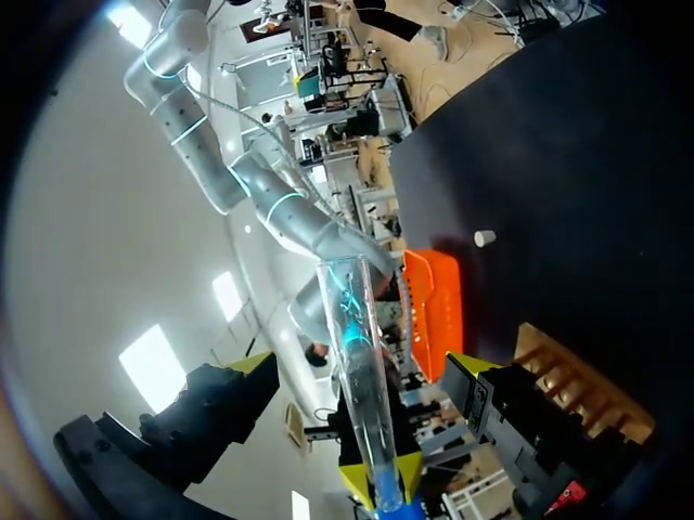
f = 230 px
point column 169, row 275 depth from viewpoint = 5.6 ft
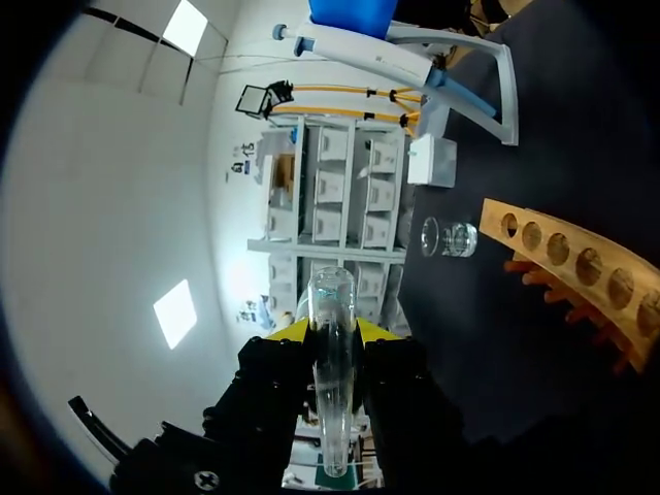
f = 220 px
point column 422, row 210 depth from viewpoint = 1.9 ft
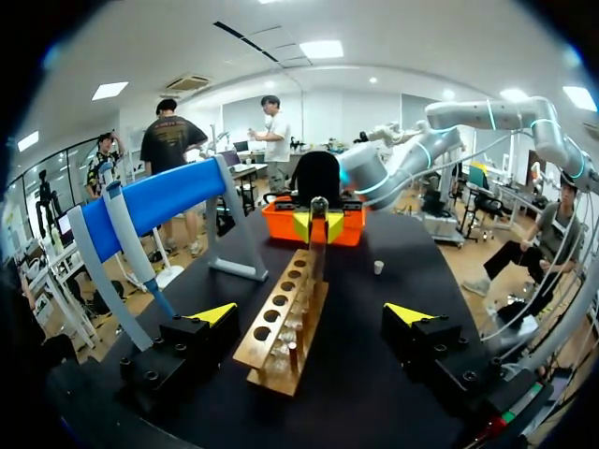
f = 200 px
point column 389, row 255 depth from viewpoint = 1.7 ft
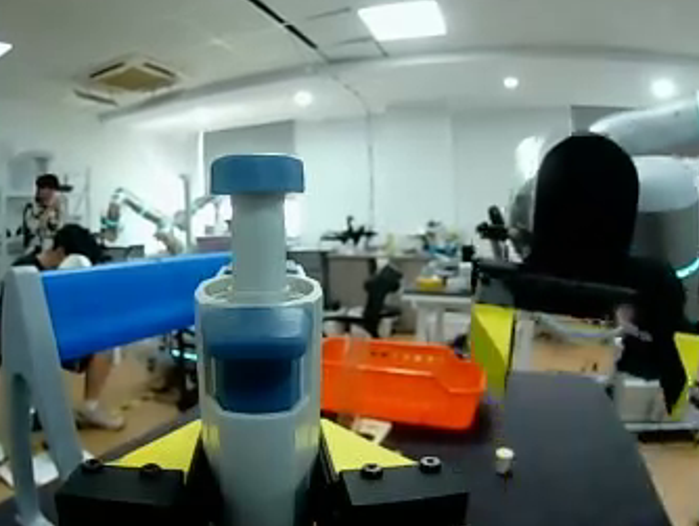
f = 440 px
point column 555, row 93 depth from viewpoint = 14.6 ft
